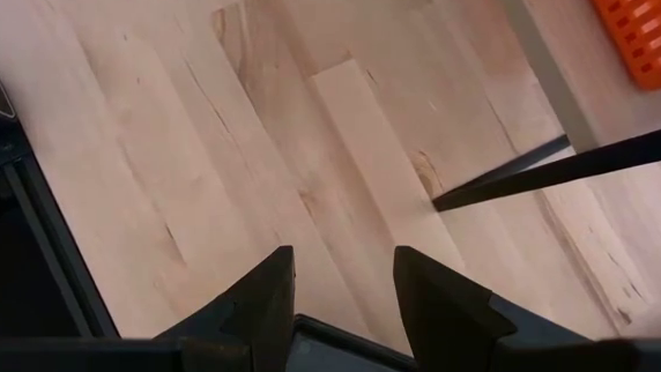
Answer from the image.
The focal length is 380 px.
Question: From the viewpoint of this shot, is the point at <66, 291> under 40 cm away?
Answer: yes

Question: Depth-wise, the point at <322, 120> or the thin black shelf leg at <548, 169>: which comes first? Tell me briefly.
Answer: Looks like the thin black shelf leg at <548, 169>.

Question: What is the distance between the camera and the point at <364, 91>? Answer in cm. A rough figure will do. Tell me briefly.
Answer: Roughly 31 cm from the viewpoint.

Question: In this picture, how far from the camera is the point at <428, 273>? Answer in cm. A rough figure will do. Tell me briefly.
Answer: 9 cm from the camera.

Question: Say the depth of the point at <303, 206>. Answer in cm. A rough figure will do. Tell me briefly.
Answer: Somewhere near 28 cm.

Question: Can you estimate how far the point at <364, 91> is from the thin black shelf leg at <548, 169>? Answer in cm. A rough figure will do. Tell me briefly.
Answer: roughly 16 cm

